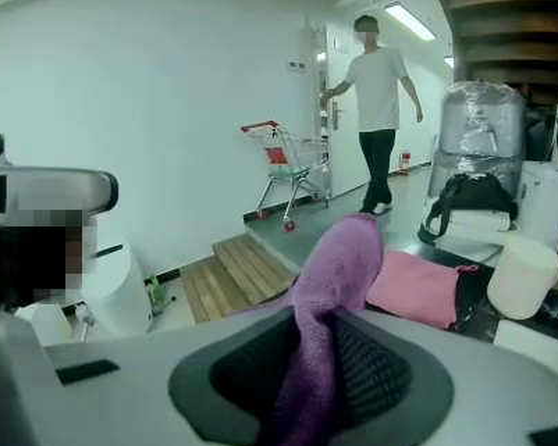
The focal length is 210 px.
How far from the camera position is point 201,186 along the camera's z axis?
5.799ft

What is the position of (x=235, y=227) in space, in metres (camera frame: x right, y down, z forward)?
(-0.417, 0.042, 2.047)

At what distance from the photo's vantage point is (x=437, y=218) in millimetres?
772

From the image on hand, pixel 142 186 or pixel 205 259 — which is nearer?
pixel 142 186

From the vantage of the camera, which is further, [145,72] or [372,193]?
[372,193]

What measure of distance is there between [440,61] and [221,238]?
16.749 ft

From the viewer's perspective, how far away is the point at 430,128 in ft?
10.86

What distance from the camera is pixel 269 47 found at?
160.3cm

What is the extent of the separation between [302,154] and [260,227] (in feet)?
2.79

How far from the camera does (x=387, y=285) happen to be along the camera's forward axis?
28.6 centimetres

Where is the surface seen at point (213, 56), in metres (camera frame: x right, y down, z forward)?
(-0.601, -1.359, 1.443)

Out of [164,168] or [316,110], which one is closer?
[164,168]

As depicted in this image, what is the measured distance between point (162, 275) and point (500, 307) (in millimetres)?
2101

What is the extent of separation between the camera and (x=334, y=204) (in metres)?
2.27

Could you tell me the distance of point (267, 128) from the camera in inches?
61.80

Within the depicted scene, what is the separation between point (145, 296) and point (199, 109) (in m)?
1.47

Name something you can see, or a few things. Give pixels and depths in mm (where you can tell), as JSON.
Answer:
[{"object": "purple towel", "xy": [326, 311]}, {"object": "pink towel", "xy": [418, 285], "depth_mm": 272}]

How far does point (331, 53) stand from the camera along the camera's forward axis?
1770 mm
